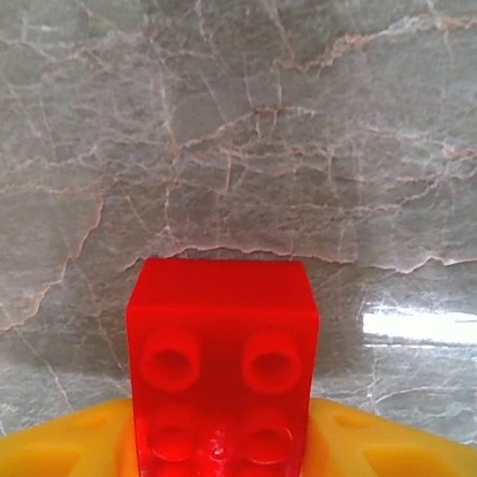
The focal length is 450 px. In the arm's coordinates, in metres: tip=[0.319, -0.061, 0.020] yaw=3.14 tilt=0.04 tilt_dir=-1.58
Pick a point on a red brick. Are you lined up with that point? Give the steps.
Red brick: at (221, 355)
Going straight down, the gripper lands at: (218, 418)
Error right in the picture ≈ 0.001 m
Error up in the picture ≈ 0.023 m
Picture right, in the arm's axes = (cos(yaw), sin(yaw)) = (cos(3.14), sin(3.14)) = (-1.000, 0.002)
Picture up, in the arm's axes = (-sin(yaw), cos(yaw)) = (-0.002, -1.000)
Move = error right · picture right + error up · picture up = 0.001 · (-1.000, 0.002) + 0.023 · (-0.002, -1.000) = (-0.001, -0.023) m
Target = tip + move = (0.319, -0.061) + (-0.001, -0.023) = (0.318, -0.084) m
Distance to move = √((-0.001)² + (-0.023)²) = 0.023 m
Lined up (within 0.02 m)? 0.023 ≥ 0.02, so no
